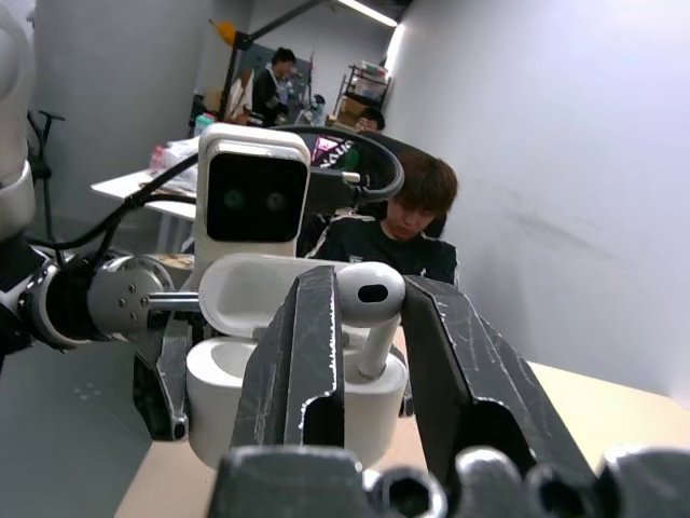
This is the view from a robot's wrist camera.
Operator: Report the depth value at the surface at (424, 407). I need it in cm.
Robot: Its depth is about 7.6 centimeters.
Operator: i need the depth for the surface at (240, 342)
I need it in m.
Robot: Roughly 0.122 meters.
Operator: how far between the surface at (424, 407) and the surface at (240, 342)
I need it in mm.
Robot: Roughly 63 millimeters in a straight line.
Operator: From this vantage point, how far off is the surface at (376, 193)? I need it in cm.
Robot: The depth is 20.1 centimeters.
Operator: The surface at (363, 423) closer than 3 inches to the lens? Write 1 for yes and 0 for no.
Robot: 0
